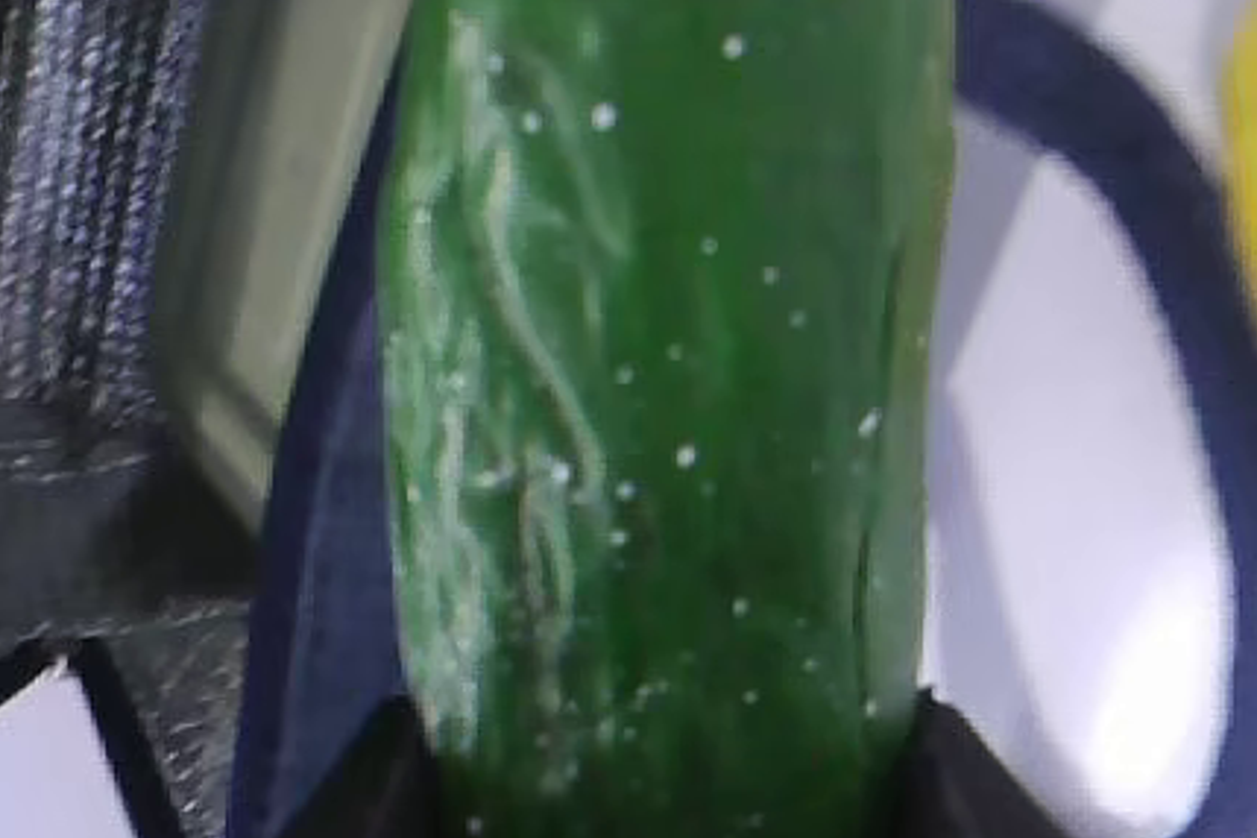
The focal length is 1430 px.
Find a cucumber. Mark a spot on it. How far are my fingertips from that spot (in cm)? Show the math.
Where the fingertips would meet: at (664, 796), depth ≈ 12.1 cm
Cucumber: at (666, 197), depth ≈ 8.9 cm
Ahead = object depth − fingertip depth = 8.9 − 12.1 = -3.2 cm
Right of the fingertips ≈ 0.0 cm
Down from the fingertips ≈ -4.4 cm
Total distance = √(ahead² + right² + down²) = √((-3.2)² + 0.0² + (-4.4)²) = 5.4 cm
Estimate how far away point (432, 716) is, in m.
0.102
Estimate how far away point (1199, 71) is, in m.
0.205
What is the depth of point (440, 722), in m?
0.100
